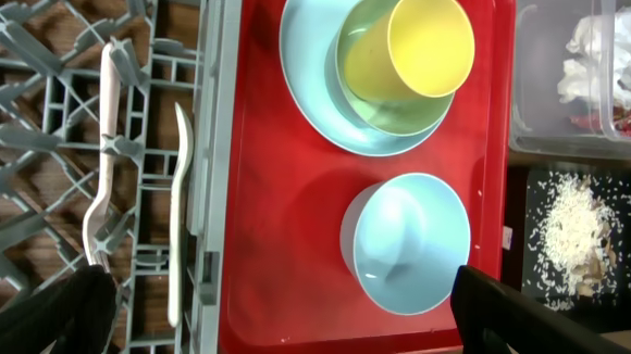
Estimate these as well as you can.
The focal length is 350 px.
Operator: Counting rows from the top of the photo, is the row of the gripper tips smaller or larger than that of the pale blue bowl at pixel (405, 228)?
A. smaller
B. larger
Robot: B. larger
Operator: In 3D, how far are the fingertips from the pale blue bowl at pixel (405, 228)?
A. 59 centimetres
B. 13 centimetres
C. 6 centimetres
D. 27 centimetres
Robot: D. 27 centimetres
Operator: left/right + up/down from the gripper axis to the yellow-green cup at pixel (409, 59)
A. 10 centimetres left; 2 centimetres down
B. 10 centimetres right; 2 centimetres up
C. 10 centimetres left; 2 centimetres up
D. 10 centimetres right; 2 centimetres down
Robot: B. 10 centimetres right; 2 centimetres up
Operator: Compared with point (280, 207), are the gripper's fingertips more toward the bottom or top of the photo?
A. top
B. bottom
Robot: B. bottom
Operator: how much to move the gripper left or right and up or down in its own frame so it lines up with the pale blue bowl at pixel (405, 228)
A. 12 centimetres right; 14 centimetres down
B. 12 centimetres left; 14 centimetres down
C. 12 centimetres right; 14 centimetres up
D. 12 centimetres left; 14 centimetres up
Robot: A. 12 centimetres right; 14 centimetres down
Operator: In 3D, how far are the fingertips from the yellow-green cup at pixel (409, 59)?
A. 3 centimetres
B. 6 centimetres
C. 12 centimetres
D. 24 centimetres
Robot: D. 24 centimetres
